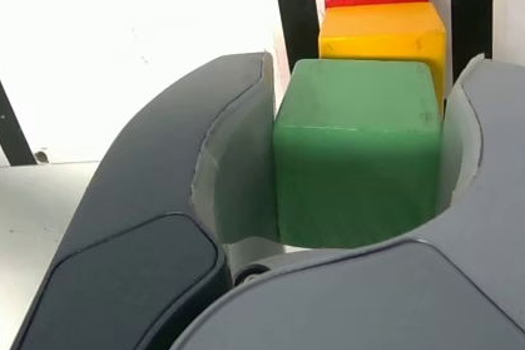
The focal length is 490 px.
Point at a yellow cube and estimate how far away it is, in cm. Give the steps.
Location: (406, 33)
Endpoints: (320, 55), (445, 55)
Apparent size = 445 - 320 = 125 px
True size ≈ 3.9 cm
Depth = focal length · true size / apparent size = 490 · 3.9 / 125 = 15.3 cm
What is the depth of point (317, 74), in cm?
14.1
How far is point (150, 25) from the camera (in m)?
0.253
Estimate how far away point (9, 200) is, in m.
0.323
